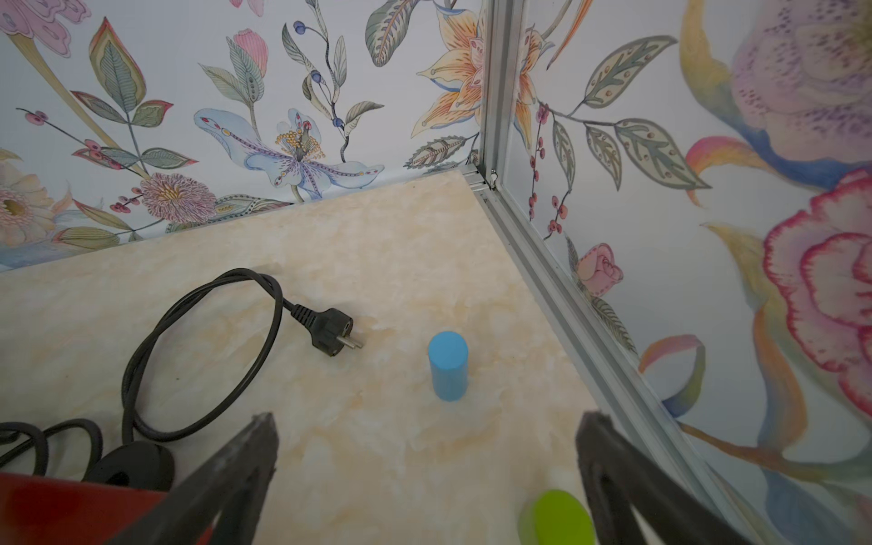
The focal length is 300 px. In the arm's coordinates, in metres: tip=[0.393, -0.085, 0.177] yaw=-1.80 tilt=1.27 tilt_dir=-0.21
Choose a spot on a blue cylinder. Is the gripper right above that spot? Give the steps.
Blue cylinder: at (446, 350)
Where the gripper would land: (444, 523)
Error right in the image: about 0.007 m
Error up in the image: about 0.086 m
Image right, in the arm's axes = (cos(yaw), sin(yaw)) = (cos(-1.80), sin(-1.80)) = (-0.227, -0.974)
Image up, in the arm's axes = (-sin(yaw), cos(yaw)) = (0.974, -0.227)
Move = error right * image right + error up * image up = 0.007 * (-0.227, -0.974) + 0.086 * (0.974, -0.227) = (0.082, -0.026) m
Target = tip + move = (0.393, -0.085) + (0.082, -0.026) = (0.475, -0.111) m
Distance to move = sqrt(0.082^2 + (-0.026)^2) = 0.086 m
Lined up (within 0.02 m)? 0.086 >= 0.02, so no
